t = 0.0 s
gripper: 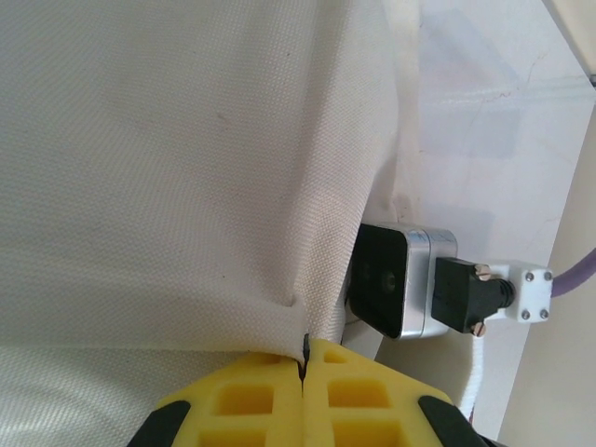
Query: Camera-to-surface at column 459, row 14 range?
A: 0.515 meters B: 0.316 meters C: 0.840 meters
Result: B: 0.316 meters
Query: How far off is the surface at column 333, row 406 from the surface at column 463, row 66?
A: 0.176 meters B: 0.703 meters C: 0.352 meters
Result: C: 0.352 meters
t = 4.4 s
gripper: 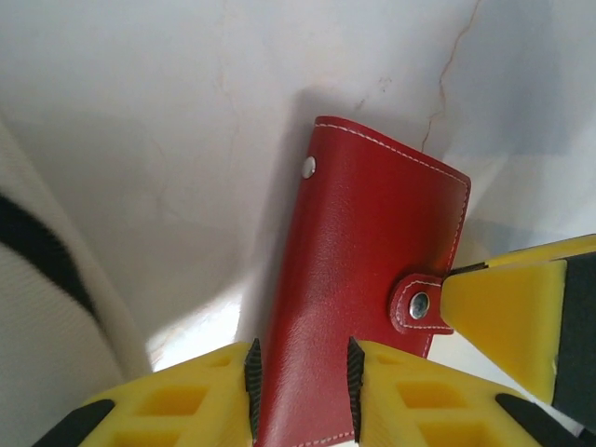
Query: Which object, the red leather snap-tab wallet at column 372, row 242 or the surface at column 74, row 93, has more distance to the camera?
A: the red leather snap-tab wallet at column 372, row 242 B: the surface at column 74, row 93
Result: A: the red leather snap-tab wallet at column 372, row 242
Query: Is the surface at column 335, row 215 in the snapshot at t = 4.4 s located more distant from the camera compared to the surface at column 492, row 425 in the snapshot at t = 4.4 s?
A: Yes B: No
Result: A: Yes
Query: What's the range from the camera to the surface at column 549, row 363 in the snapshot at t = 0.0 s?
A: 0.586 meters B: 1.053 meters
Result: A: 0.586 meters
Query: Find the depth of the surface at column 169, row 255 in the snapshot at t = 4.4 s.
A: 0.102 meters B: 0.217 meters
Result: A: 0.102 meters
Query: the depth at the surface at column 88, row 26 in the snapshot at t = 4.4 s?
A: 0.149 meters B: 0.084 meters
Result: B: 0.084 meters
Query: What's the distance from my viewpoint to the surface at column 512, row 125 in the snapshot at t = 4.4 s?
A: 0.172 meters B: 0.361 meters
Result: A: 0.172 meters
